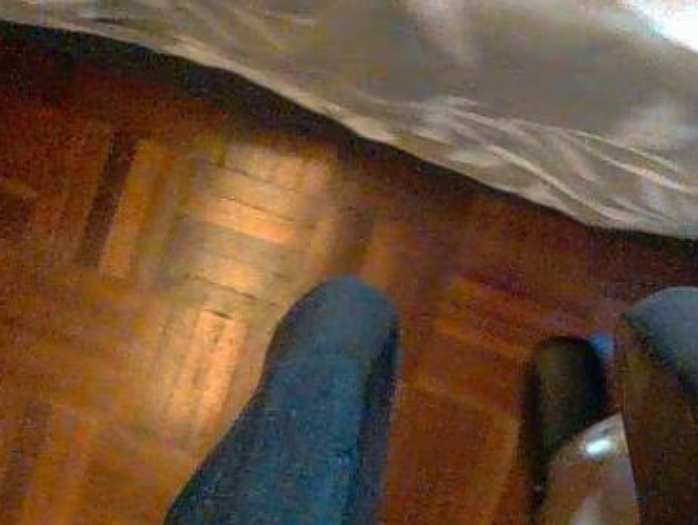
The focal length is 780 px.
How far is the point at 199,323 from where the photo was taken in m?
0.719

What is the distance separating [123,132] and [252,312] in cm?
20.2

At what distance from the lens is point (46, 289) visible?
745 mm

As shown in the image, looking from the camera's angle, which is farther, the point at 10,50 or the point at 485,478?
the point at 10,50

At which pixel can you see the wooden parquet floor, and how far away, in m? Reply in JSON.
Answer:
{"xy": [46, 300], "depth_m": 0.745}

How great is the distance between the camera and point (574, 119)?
291mm

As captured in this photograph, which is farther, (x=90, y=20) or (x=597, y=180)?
(x=90, y=20)

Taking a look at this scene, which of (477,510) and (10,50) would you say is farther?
(10,50)

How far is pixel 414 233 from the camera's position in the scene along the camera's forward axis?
67.4cm

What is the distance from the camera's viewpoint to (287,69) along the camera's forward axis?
13.99 inches

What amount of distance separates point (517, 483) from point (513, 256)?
20.1 centimetres

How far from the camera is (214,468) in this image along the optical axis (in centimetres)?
6.9

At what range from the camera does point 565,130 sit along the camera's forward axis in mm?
302

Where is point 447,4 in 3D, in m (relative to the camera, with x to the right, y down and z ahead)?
(0.033, -0.087, 0.260)

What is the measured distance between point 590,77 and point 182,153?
1.700 ft

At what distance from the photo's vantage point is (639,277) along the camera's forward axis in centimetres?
63.5

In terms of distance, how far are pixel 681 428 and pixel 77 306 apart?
723 millimetres

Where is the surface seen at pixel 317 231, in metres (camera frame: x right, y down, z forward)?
(-0.028, -0.027, 0.692)
